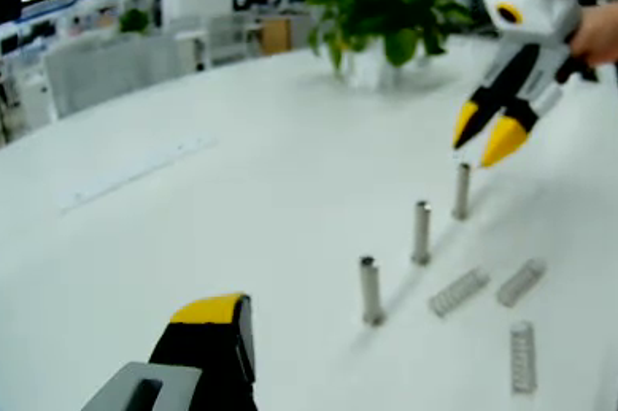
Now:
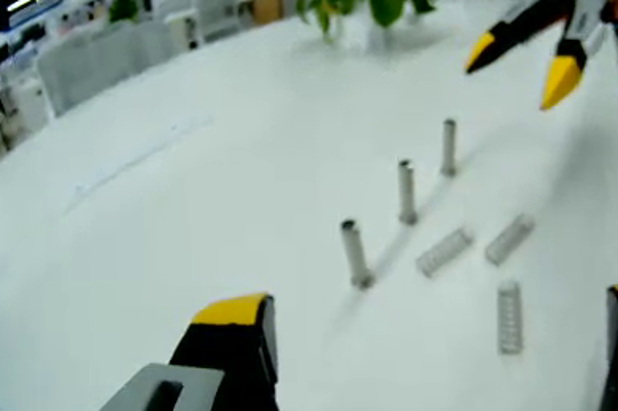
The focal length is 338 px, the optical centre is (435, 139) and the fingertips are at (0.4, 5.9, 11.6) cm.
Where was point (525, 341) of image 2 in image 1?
[537, 381]
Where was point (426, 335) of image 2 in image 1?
[439, 373]
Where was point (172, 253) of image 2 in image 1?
[171, 268]
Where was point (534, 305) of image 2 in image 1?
[545, 347]
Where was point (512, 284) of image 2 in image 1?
[524, 326]
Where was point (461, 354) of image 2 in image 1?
[473, 393]
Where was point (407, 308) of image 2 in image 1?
[420, 346]
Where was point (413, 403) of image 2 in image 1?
out of view
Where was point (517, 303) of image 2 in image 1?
[529, 344]
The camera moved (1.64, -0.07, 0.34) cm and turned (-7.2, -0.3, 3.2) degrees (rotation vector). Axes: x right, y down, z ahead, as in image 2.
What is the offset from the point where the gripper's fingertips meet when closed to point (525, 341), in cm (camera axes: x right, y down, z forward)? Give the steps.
Match in image 1: (537, 381)
Lens distortion: too large to triangulate
Estimated depth: about 18.1 cm
Right of the camera: about 5.7 cm
Down from the camera: about 12.8 cm
From the fingertips = (right, down, depth) - fingertips = (5.7, 12.8, 18.1) - (0.4, 5.9, 11.6) = (5.3, 6.9, 6.5) cm
Between the fingers? no
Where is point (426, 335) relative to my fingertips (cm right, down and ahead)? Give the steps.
Match in image 1: (439, 373)
Lens distortion: too large to triangulate
Estimated depth: about 18.7 cm
Right of the camera: about -0.6 cm
Down from the camera: about 12.4 cm
From the fingertips = (right, down, depth) - fingertips = (-0.6, 12.4, 18.7) - (0.4, 5.9, 11.6) = (-1.0, 6.5, 7.1) cm
Between the fingers? no
